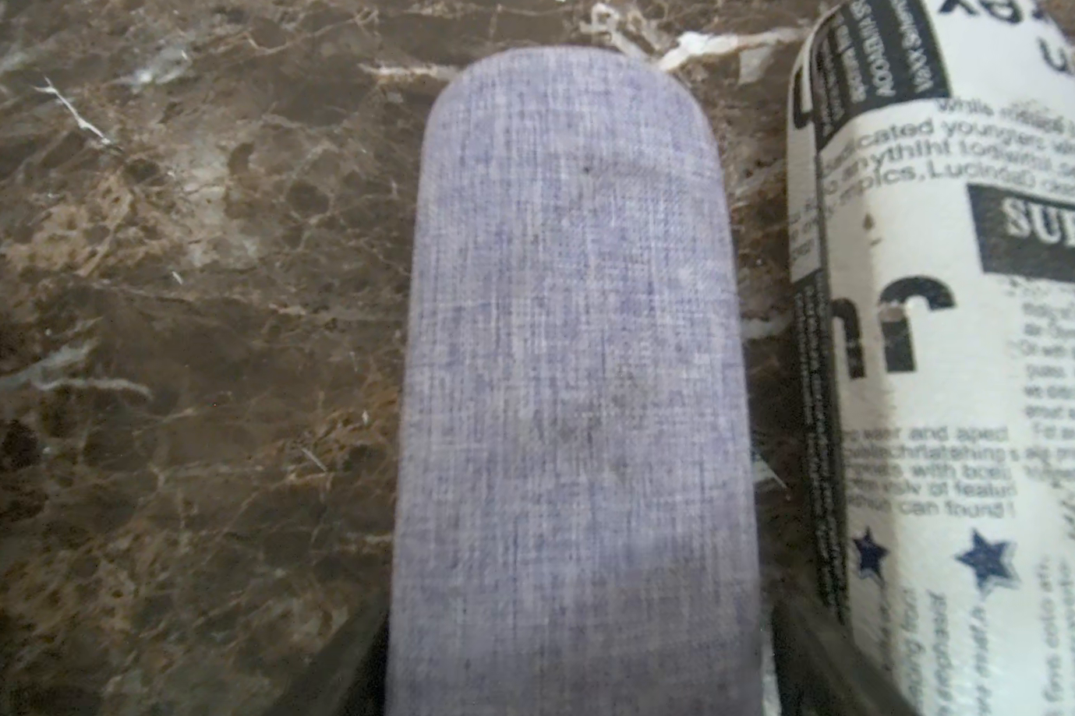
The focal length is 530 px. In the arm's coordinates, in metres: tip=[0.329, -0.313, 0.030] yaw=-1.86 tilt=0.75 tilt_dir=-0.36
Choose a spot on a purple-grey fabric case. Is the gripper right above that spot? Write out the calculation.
Purple-grey fabric case: at (571, 343)
Going straight down, the gripper lands at: (585, 620)
Offset right in the image ≈ -0.003 m
Offset up in the image ≈ 0.043 m
Image right, in the arm's axes = (cos(yaw), sin(yaw)) = (cos(-1.86), sin(-1.86)) = (-0.285, -0.958)
Image up, in the arm's axes = (-sin(yaw), cos(yaw)) = (0.958, -0.285)
Move = offset right × image right + offset up × image up = -0.003 × (-0.285, -0.958) + 0.043 × (0.958, -0.285) = (0.042, -0.009) m
Target = tip + move = (0.329, -0.313) + (0.042, -0.009) = (0.371, -0.322) m
Distance to move = √(0.042² + (-0.009)²) = 0.043 m
Lined up (within 0.02 m)? 0.043 ≥ 0.02, so no
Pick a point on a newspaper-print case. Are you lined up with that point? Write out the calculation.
Newspaper-print case: at (977, 343)
Going straight down, the gripper lands at: (585, 620)
Offset right in the image ≈ 0.063 m
Offset up in the image ≈ 0.043 m
Image right, in the arm's axes = (cos(yaw), sin(yaw)) = (cos(-1.86), sin(-1.86)) = (-0.285, -0.958)
Image up, in the arm's axes = (-sin(yaw), cos(yaw)) = (0.958, -0.285)
Move = offset right × image right + offset up × image up = 0.063 × (-0.285, -0.958) + 0.043 × (0.958, -0.285) = (0.023, -0.073) m
Target = tip + move = (0.329, -0.313) + (0.023, -0.073) = (0.352, -0.386) m
Distance to move = √(0.023² + (-0.073)²) = 0.077 m
Lined up (within 0.02 m)? 0.077 ≥ 0.02, so no
